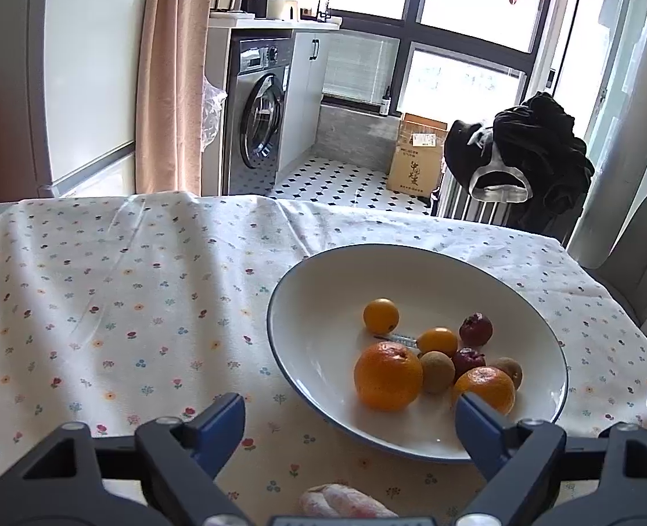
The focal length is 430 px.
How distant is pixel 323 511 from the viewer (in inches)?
6.63

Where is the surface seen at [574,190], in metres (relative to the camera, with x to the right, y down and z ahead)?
(0.689, -0.213, 1.041)

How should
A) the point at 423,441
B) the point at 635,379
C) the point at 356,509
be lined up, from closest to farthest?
the point at 356,509
the point at 423,441
the point at 635,379

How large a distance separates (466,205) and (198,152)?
32.63 inches

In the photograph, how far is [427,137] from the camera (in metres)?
2.335

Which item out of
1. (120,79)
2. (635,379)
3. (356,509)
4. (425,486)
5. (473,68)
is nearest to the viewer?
(356,509)

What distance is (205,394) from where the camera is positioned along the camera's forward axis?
9.82 inches

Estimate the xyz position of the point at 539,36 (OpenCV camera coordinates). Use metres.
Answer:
(1.258, -1.395, 2.103)

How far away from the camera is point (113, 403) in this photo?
9.04 inches

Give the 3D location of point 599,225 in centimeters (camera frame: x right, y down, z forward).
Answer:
(84.7, -13.1, 113.9)

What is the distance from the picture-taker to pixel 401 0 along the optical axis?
2336 millimetres

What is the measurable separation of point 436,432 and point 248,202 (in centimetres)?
32.8

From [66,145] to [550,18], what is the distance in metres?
2.457

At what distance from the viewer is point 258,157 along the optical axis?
190.9 centimetres

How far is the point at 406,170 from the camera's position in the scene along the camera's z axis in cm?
244.4

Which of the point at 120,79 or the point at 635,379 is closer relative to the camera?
the point at 635,379

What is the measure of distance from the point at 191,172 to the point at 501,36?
2.090 metres

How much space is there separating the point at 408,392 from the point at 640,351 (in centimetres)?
28.6

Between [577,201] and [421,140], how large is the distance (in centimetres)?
135.8

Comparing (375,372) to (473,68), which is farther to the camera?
(473,68)

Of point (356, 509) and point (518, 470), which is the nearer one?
point (518, 470)

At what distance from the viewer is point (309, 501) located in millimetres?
176

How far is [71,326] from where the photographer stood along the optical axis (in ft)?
0.895
